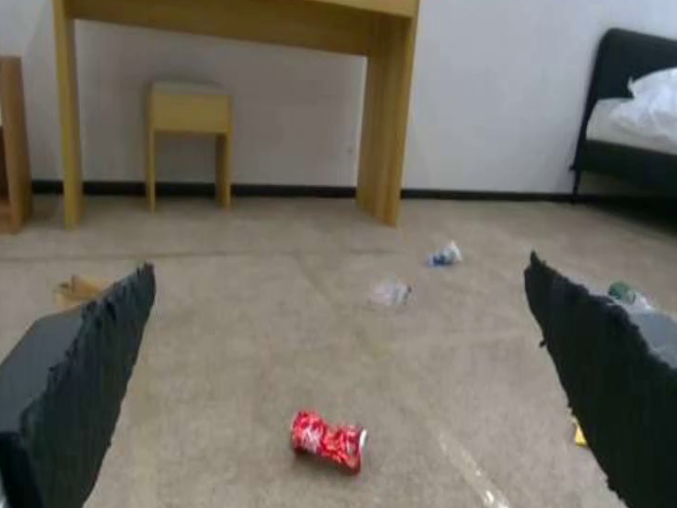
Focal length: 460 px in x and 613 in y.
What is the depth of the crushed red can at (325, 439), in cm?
77.5
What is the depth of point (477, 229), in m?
2.25
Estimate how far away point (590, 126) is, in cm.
295.3
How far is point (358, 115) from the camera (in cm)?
243.9
